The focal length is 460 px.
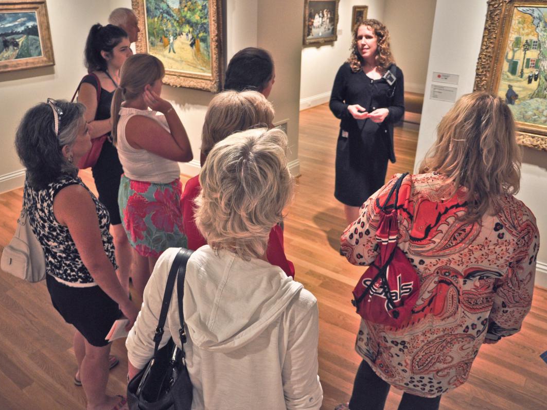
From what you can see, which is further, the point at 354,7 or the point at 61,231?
the point at 354,7

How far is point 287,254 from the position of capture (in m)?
3.81

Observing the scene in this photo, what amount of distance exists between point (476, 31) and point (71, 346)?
11.0ft

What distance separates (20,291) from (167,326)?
2592 millimetres

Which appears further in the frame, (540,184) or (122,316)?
(540,184)

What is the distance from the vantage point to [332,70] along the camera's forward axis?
9412 millimetres

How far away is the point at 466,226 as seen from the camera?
149 centimetres

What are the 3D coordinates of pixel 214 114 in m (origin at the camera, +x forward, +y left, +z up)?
(1.78, 0.23, 0.35)

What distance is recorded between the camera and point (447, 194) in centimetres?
150

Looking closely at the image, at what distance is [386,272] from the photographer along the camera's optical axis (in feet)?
5.31

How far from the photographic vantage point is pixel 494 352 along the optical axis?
9.29ft

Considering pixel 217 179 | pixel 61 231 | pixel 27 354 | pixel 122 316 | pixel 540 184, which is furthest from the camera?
pixel 540 184

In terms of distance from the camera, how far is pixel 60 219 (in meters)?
1.69

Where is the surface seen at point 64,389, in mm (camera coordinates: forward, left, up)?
(2469, 1145, -1007)

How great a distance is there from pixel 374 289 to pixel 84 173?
4873 mm

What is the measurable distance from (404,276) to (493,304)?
0.41 meters

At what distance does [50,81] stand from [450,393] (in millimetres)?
4973

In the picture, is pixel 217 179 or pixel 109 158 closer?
pixel 217 179

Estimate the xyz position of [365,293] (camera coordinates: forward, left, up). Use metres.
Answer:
(1.70, -0.34, -0.33)

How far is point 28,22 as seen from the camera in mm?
4698

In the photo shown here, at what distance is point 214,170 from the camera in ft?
3.67

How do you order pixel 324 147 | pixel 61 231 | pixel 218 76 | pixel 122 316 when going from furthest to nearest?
pixel 324 147 → pixel 218 76 → pixel 122 316 → pixel 61 231

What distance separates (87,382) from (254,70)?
170 centimetres
